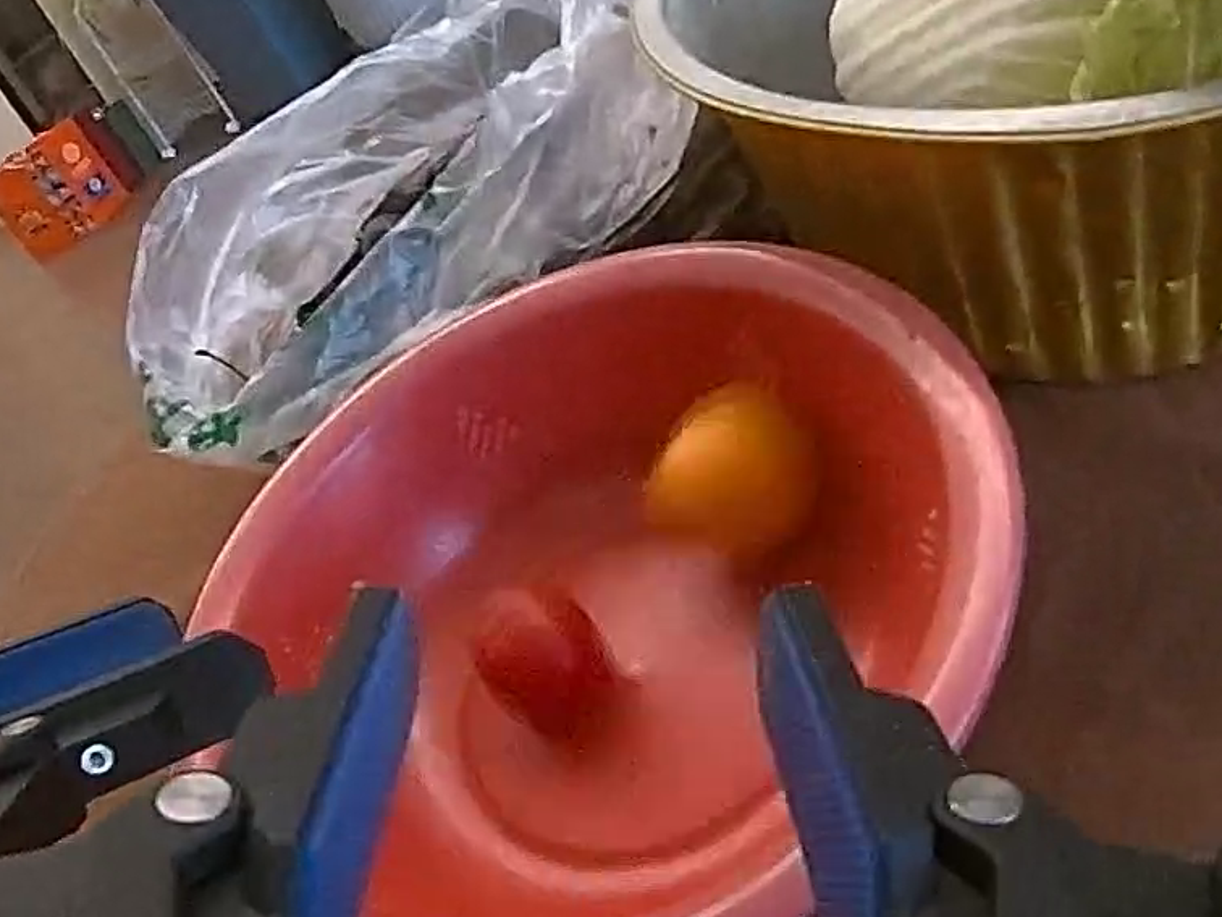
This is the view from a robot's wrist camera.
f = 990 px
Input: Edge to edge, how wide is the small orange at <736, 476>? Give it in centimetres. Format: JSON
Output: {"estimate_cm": 3.8}
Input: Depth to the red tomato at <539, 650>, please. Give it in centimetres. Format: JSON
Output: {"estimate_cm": 22.2}
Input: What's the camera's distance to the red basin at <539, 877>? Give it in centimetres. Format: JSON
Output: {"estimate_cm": 20.1}
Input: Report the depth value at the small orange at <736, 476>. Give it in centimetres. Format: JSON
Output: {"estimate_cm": 22.9}
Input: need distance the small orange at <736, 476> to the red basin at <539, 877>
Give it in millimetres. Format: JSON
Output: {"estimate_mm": 104}
